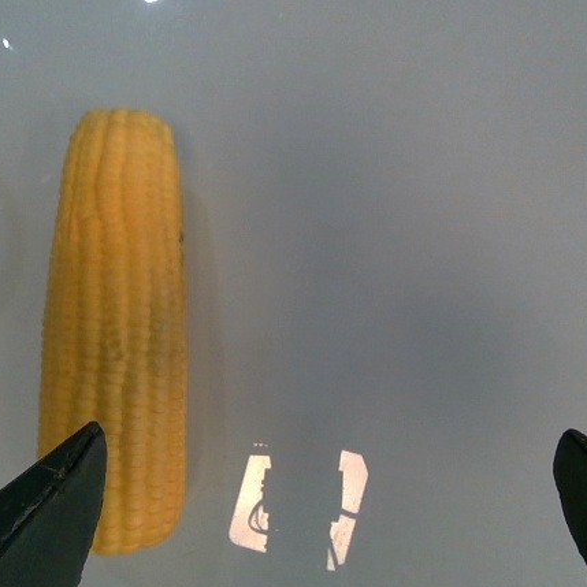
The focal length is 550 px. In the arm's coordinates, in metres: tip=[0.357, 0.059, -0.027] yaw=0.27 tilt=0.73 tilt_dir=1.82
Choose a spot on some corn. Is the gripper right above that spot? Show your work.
Corn: at (115, 319)
Going straight down, the gripper lands at: (295, 439)
Gap right in the image ~ -0.061 m
Gap up in the image ~ 0.038 m
Image right, in the arm's axes = (cos(yaw), sin(yaw)) = (cos(0.27), sin(0.27)) = (0.964, 0.267)
Image up, in the arm's axes = (-sin(yaw), cos(yaw)) = (-0.267, 0.964)
Move = gap right * image right + gap up * image up = -0.061 * (0.964, 0.267) + 0.038 * (-0.267, 0.964) = (-0.069, 0.020) m
New position = tip + move = (0.357, 0.059) + (-0.069, 0.020) = (0.288, 0.079) m
Length of the move = sqrt((-0.069)**2 + 0.020**2) = 0.072 m
Lined up (within 0.02 m)? 0.072 >= 0.02, so no
